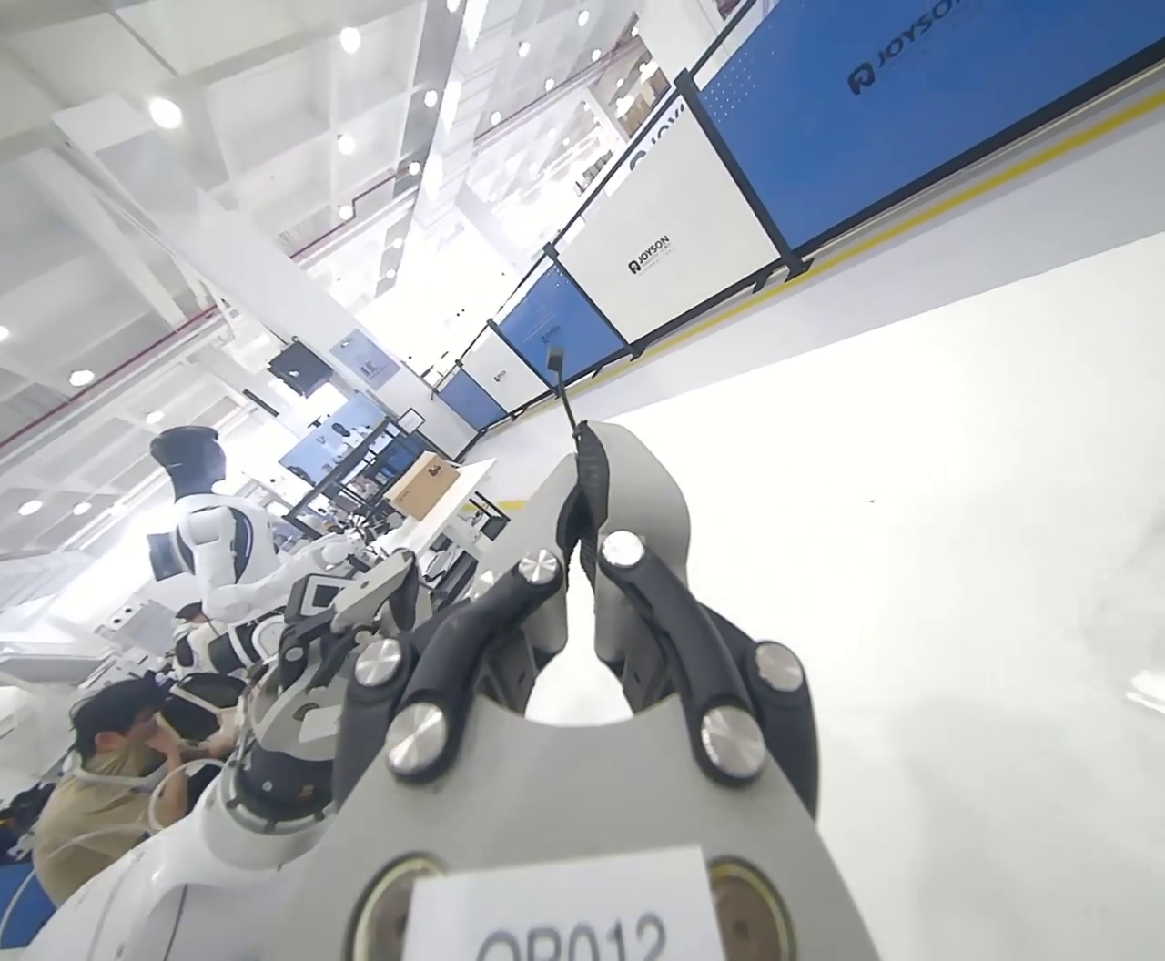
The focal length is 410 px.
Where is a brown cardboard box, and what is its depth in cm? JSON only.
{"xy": [422, 485], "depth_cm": 171.7}
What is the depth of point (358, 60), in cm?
467.6
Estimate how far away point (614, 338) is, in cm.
308.1
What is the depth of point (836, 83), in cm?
157.1
